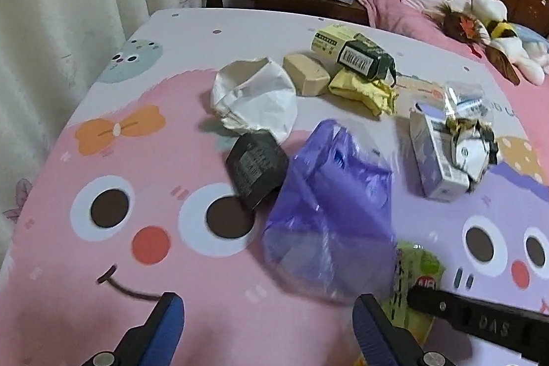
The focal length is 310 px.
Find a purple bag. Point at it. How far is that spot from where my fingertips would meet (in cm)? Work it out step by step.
Where the fingertips would meet: at (264, 300), depth ≈ 13.1 cm
Purple bag: at (329, 211), depth ≈ 20.2 cm
Forward = object depth - fingertip depth = 20.2 - 13.1 = 7.1 cm
Right of the fingertips ≈ 4.4 cm
Down from the fingertips ≈ -4.1 cm
Distance = sqrt(forward^2 + right^2 + down^2) = sqrt(7.1^2 + 4.4^2 + (-4.1)^2) = 9.3 cm
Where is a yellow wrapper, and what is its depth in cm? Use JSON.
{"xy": [364, 92], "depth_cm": 28.7}
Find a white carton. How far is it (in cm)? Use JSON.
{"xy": [438, 152], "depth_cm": 24.8}
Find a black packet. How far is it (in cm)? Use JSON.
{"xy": [255, 167], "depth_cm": 24.1}
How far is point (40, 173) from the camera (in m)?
0.260
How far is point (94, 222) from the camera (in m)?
0.236
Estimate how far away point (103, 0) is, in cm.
34.0
